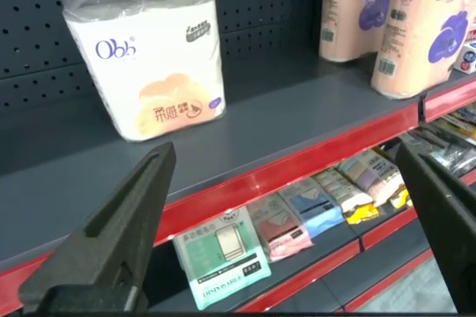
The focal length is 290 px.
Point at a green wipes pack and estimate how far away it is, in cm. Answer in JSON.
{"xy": [224, 262], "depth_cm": 65.5}
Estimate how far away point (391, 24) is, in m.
0.415
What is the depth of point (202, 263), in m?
0.646
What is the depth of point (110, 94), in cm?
35.9
